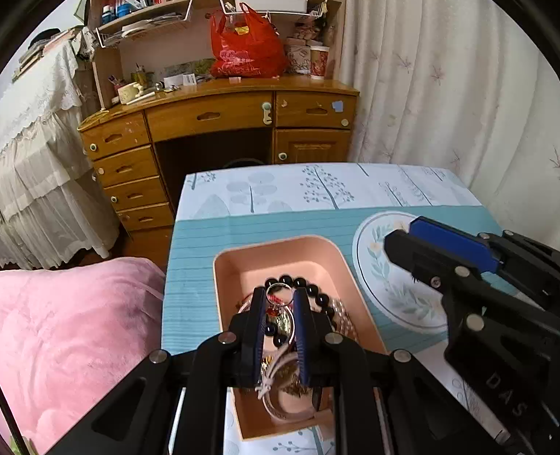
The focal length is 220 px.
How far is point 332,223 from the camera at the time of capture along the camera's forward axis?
0.316 m

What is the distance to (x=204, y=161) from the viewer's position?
120.9cm

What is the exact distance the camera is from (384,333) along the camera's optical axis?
20.6 centimetres

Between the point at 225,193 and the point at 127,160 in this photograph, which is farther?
the point at 127,160

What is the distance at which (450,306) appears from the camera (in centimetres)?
6.0

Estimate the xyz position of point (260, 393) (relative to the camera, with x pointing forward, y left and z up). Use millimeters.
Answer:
(142, 15, -131)

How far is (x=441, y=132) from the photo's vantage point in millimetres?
507

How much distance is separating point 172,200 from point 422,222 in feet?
3.528

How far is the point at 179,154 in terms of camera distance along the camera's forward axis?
3.436 feet

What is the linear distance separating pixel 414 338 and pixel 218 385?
238 mm

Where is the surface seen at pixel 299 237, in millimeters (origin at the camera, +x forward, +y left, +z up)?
(236, -21, -11)

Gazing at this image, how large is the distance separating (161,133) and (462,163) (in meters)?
1.020

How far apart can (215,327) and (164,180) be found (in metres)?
0.885

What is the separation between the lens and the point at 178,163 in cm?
103.7

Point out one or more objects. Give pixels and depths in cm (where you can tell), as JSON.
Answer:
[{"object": "pale curtain", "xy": [440, 83]}, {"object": "pink tray", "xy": [240, 261], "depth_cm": 24.0}]

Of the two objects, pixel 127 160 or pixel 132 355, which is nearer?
pixel 132 355

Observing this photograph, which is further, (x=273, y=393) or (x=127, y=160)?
(x=127, y=160)

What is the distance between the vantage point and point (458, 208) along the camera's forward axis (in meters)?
0.366
